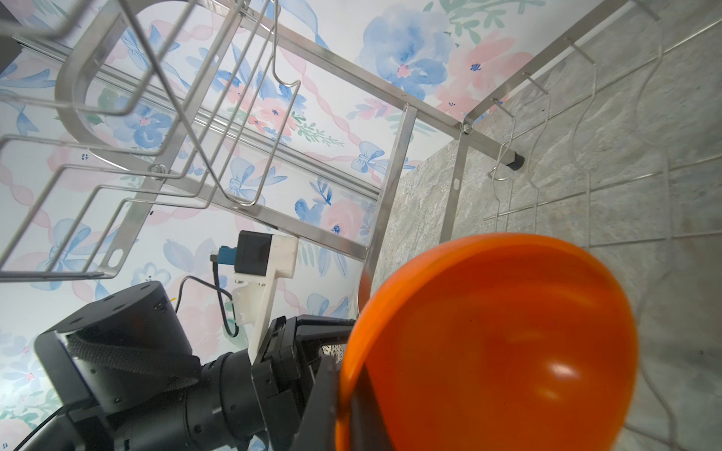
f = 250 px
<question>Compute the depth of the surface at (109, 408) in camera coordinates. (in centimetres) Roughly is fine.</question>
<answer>16 centimetres</answer>
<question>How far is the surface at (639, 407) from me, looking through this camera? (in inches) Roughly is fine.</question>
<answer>6 inches</answer>
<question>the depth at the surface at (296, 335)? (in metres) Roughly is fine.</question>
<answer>0.19 metres</answer>
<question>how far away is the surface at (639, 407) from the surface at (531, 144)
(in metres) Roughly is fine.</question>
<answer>0.23 metres</answer>
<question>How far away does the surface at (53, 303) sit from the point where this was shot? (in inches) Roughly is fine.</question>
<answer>21 inches</answer>
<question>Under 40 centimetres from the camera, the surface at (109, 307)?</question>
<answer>yep</answer>
